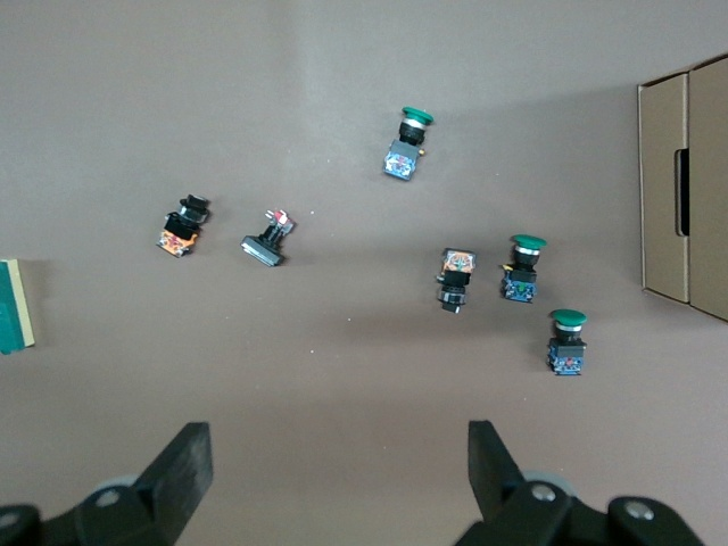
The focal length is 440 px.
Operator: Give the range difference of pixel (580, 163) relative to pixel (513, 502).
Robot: by 42.7cm
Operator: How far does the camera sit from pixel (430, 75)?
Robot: Pixel (430, 75) sits about 51.6cm away.
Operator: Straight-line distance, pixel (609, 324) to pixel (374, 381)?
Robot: 31.5cm
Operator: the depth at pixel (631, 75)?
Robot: 50.5cm, roughly.
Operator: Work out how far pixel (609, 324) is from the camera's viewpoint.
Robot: I'd say 56.6cm.
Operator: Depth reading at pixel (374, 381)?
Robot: The camera is 59.7cm from pixel (374, 381).
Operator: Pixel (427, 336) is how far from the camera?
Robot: Looks like 58.0cm.
